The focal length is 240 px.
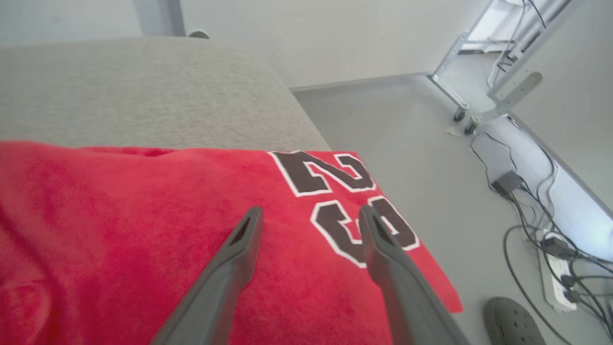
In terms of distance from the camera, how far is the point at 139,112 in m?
0.210

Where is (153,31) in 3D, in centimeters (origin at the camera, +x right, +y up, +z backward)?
(-26.0, 23.9, -39.4)

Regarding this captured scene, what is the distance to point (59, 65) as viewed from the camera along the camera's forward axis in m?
0.221

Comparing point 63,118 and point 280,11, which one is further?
point 280,11

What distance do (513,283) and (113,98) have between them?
81.1cm

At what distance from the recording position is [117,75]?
0.758ft

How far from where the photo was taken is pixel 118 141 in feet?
0.605

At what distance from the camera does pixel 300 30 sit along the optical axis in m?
0.590

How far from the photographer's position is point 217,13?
46.5 centimetres

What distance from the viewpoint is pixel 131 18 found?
355 millimetres

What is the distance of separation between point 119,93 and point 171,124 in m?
0.064

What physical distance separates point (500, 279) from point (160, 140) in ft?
2.383

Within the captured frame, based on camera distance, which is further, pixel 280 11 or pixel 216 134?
pixel 280 11

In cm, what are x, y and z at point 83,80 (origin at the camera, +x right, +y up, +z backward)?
(-21.3, 8.7, -21.7)

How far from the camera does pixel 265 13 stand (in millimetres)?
516

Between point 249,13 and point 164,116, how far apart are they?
40.3 cm
